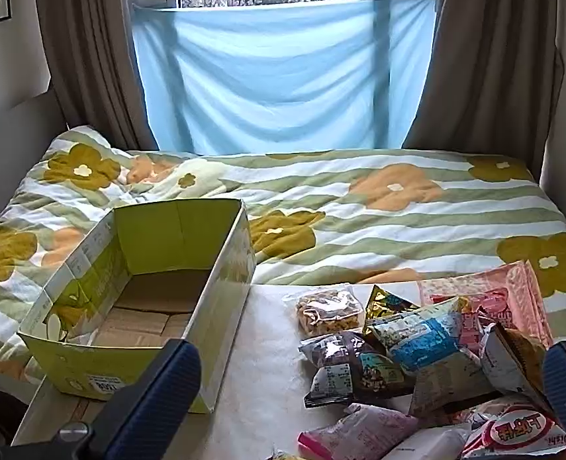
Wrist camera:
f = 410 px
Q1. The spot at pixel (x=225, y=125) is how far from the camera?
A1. 1.751 m

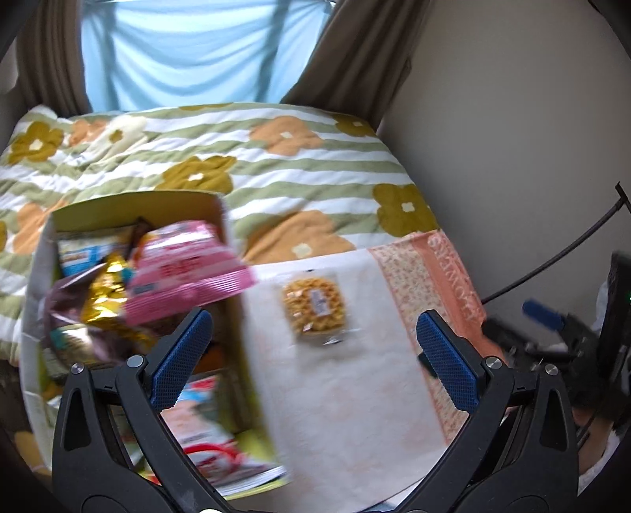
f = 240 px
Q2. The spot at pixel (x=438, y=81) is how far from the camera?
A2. 0.891 m

